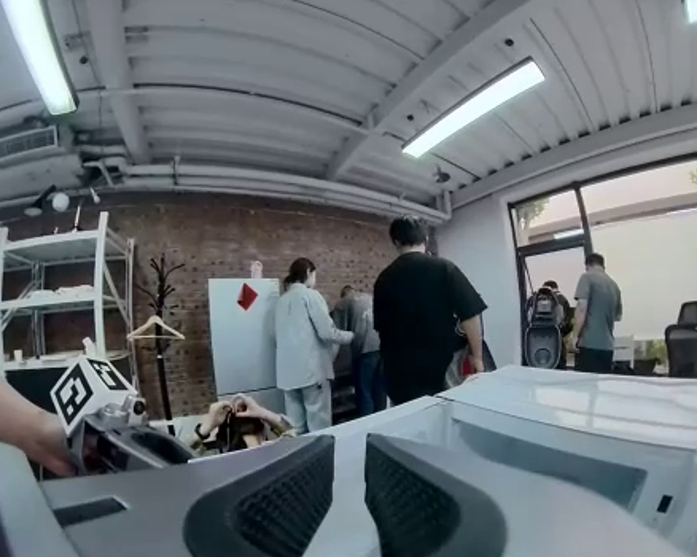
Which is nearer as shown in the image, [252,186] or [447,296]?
[447,296]

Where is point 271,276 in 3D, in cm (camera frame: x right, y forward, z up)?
(-83.6, 256.0, 3.8)

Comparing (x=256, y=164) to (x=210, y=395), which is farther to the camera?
(x=256, y=164)

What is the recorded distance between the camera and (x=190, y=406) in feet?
6.223

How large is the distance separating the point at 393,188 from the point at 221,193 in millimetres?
2235

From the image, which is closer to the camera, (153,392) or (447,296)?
(447,296)

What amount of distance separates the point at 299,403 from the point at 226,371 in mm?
623

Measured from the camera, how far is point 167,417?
1.469 metres

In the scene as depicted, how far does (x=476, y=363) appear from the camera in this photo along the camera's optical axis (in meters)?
1.054

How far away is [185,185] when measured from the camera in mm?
2041

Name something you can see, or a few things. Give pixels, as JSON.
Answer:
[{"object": "microwave", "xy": [670, 443]}]

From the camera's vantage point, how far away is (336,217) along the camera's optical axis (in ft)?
9.985

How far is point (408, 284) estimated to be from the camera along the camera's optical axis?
116.5 centimetres

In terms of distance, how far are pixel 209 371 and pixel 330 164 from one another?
259.5cm

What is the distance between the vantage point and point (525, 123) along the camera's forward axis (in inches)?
74.96

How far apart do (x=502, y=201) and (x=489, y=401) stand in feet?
11.372

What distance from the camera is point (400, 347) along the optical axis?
117.2cm

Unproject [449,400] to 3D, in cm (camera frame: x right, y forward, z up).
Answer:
(16.9, 34.5, -19.7)
